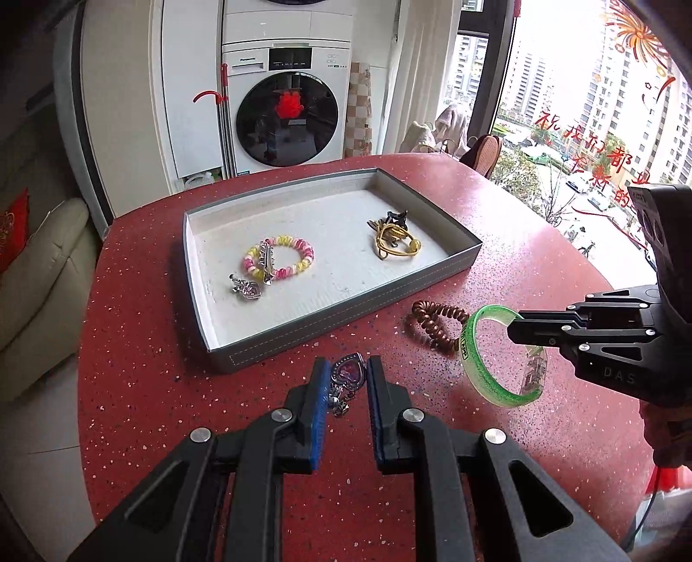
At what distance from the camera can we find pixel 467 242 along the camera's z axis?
0.29 m

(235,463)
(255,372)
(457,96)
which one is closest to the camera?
(235,463)

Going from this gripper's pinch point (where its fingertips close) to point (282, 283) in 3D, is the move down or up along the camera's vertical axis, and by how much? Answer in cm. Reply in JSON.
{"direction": "up", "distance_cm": 4.6}

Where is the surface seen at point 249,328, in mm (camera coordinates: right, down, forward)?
(-84, 28, 215)

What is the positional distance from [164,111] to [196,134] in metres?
0.20

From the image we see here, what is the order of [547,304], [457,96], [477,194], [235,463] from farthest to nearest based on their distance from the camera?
[457,96] > [477,194] > [547,304] > [235,463]

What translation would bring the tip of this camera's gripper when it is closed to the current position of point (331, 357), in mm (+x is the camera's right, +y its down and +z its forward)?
(-14, 14, 77)

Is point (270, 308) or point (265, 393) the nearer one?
point (265, 393)

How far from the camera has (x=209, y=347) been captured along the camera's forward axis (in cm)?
16.3

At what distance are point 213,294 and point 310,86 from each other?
3.886 feet

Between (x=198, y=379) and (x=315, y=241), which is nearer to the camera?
(x=198, y=379)

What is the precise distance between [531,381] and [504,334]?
103mm

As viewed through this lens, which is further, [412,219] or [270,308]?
[412,219]

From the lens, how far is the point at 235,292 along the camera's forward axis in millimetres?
238

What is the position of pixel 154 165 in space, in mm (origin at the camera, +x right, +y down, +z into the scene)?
(-668, -448, 655)

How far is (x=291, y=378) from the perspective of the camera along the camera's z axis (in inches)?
7.58

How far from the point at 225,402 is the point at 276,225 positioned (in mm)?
216

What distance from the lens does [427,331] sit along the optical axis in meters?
0.22

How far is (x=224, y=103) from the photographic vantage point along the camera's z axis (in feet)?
2.30

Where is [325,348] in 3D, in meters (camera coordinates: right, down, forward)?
(-0.019, 0.043, 0.213)

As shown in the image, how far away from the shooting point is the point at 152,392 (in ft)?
0.55

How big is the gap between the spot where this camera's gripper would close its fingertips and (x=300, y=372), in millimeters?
80

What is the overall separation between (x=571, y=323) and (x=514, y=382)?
0.09 metres

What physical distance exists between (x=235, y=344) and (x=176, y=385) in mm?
75

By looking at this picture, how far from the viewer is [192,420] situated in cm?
15.9

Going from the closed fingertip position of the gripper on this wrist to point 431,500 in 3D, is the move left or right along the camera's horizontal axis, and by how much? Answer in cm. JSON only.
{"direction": "right", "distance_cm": 1.8}

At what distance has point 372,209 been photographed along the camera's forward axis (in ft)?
1.15
